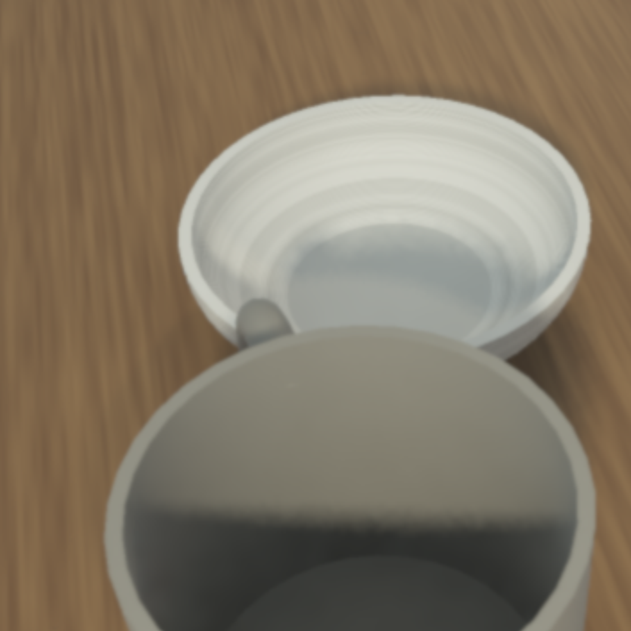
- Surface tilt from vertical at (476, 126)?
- 6 deg
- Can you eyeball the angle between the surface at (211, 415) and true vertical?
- 0 deg
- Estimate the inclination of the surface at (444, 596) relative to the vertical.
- 90 deg
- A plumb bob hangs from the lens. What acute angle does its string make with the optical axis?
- 46 deg
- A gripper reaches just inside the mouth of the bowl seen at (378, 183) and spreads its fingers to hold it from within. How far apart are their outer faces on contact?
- 10cm
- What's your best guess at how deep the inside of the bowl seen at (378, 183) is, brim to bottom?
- 3cm
